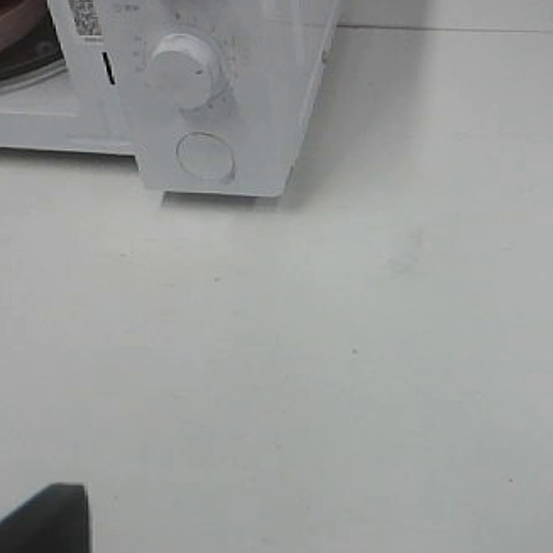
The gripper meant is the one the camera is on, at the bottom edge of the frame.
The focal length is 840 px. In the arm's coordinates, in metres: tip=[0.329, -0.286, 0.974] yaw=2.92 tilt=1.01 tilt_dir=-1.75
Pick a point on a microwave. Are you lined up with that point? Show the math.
Microwave: at (180, 63)
Spot straight below the gripper: below the image
Error right in the image ≈ -0.087 m
Error up in the image ≈ 0.337 m
Image right, in the arm's axes = (cos(yaw), sin(yaw)) = (cos(2.92), sin(2.92)) = (-0.976, 0.220)
Image up, in the arm's axes = (-sin(yaw), cos(yaw)) = (-0.220, -0.976)
Move = error right * image right + error up * image up = -0.087 * (-0.976, 0.220) + 0.337 * (-0.220, -0.976) = (0.011, -0.348) m
New position = tip + move = (0.329, -0.286) + (0.011, -0.348) = (0.340, -0.634) m
Distance to move = sqrt(0.011^2 + (-0.348)^2) = 0.348 m
Lined up (within 0.02 m)? 0.348 >= 0.02, so no
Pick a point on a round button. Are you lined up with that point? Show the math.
Round button: at (207, 158)
Spot straight below the gripper: below the image
Error right in the image ≈ -0.086 m
Error up in the image ≈ 0.345 m
Image right, in the arm's axes = (cos(yaw), sin(yaw)) = (cos(2.92), sin(2.92)) = (-0.976, 0.220)
Image up, in the arm's axes = (-sin(yaw), cos(yaw)) = (-0.220, -0.976)
Move = error right * image right + error up * image up = -0.086 * (-0.976, 0.220) + 0.345 * (-0.220, -0.976) = (0.008, -0.356) m
New position = tip + move = (0.329, -0.286) + (0.008, -0.356) = (0.337, -0.642) m
Distance to move = sqrt(0.008^2 + (-0.356)^2) = 0.356 m
Lined up (within 0.02 m)? 0.356 >= 0.02, so no
